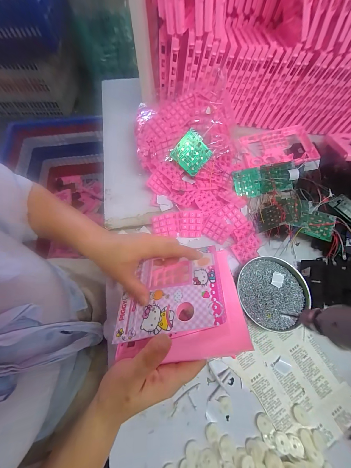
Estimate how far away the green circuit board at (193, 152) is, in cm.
38.6
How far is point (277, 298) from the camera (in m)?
0.336
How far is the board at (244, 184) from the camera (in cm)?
43.1
